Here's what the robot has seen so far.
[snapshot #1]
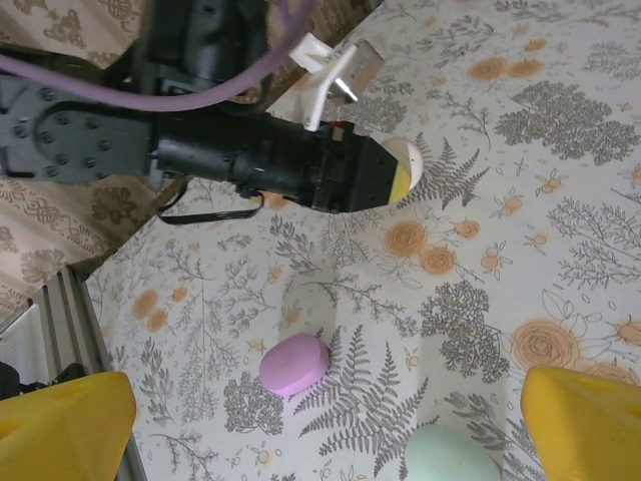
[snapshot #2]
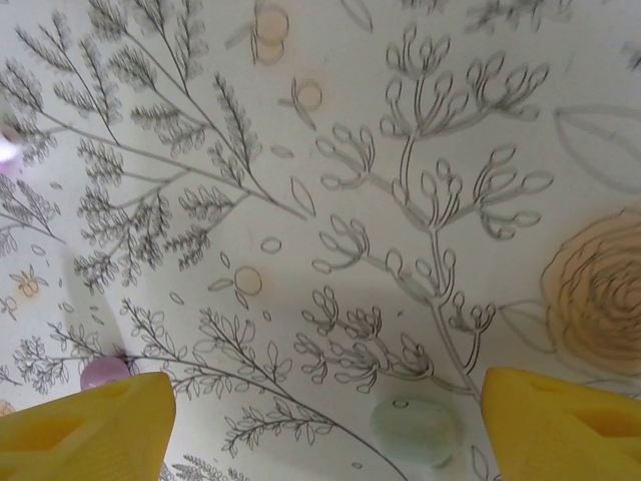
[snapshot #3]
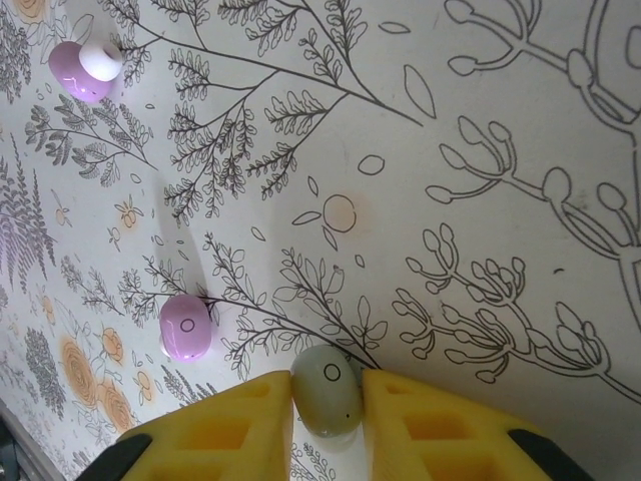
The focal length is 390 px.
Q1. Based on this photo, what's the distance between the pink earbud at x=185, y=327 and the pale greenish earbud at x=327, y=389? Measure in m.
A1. Roughly 0.052m.

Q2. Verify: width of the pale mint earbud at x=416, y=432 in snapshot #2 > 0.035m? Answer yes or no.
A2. No.

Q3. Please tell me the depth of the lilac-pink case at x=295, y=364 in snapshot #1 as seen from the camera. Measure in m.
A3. Roughly 0.319m.

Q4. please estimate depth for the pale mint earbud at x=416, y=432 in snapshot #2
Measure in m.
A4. Roughly 0.102m.

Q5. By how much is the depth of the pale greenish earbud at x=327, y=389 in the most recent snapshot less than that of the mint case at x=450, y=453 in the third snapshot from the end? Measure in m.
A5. 0.151m.

